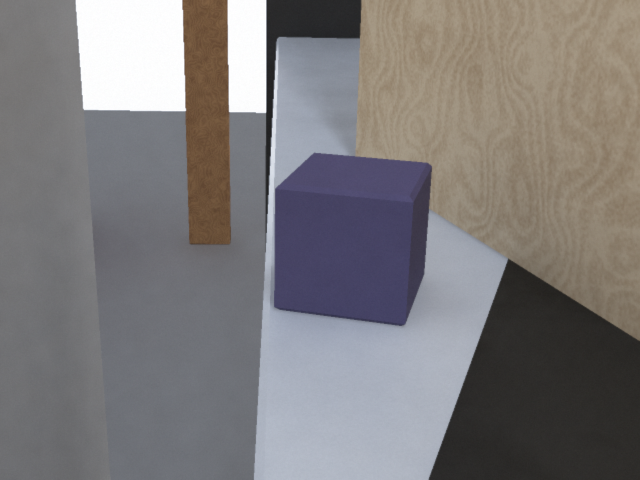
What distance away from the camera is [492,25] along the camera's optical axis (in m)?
0.27

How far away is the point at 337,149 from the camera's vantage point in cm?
39.9

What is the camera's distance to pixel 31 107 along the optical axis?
652mm

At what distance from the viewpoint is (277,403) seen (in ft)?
0.61

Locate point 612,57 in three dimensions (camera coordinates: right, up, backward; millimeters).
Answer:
(74, 46, -216)

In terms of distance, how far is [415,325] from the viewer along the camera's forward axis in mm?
225

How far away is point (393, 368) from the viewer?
0.664ft

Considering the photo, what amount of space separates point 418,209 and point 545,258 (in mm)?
52

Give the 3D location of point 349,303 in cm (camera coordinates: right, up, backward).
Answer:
(0.8, -1.7, -22.4)

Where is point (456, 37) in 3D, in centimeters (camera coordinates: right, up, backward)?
(4.6, 6.8, -28.6)

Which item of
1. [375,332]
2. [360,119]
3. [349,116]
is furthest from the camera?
[349,116]

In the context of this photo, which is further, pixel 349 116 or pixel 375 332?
pixel 349 116

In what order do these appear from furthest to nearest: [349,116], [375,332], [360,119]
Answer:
1. [349,116]
2. [360,119]
3. [375,332]

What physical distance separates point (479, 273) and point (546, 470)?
10.1cm

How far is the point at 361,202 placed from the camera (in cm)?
21.4

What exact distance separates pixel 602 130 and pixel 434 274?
6.6cm

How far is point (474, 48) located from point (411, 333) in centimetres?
10.6

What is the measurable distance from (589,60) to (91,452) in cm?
76.3

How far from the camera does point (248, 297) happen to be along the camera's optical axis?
239.8cm

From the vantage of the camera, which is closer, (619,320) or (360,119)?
(619,320)

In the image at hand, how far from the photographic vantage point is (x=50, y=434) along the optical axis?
71.5cm

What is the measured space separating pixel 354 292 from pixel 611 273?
0.07m
